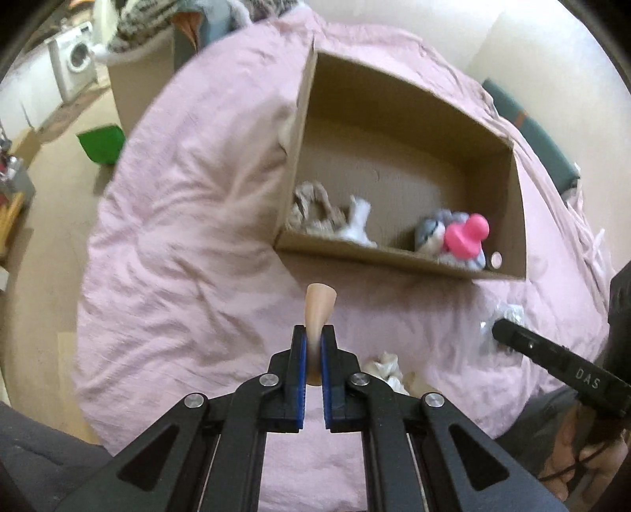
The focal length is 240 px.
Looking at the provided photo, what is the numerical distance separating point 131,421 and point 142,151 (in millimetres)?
305

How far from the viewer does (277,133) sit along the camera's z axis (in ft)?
0.97

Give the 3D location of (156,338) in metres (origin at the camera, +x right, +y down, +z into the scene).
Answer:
(-0.133, 0.061, 0.170)

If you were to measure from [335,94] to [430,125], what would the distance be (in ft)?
0.40

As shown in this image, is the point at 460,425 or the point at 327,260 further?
the point at 327,260

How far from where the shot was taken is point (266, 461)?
137 mm

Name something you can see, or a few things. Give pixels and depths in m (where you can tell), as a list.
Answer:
- pink bedspread (178,244): 0.204 m
- cardboard box (394,258)

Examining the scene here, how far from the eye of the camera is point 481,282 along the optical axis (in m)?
0.28

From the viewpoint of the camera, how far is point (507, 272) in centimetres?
23.5

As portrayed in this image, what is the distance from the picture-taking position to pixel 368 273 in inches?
9.67

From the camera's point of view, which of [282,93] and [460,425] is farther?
[282,93]

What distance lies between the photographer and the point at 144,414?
137mm

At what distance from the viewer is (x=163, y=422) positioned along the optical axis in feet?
0.17

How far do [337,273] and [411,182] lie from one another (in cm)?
16.5

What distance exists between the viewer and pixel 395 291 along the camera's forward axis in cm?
24.5

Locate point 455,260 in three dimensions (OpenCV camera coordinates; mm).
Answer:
(148, -7, 221)

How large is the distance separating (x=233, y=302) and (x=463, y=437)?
185mm

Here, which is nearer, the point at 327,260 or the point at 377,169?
the point at 327,260
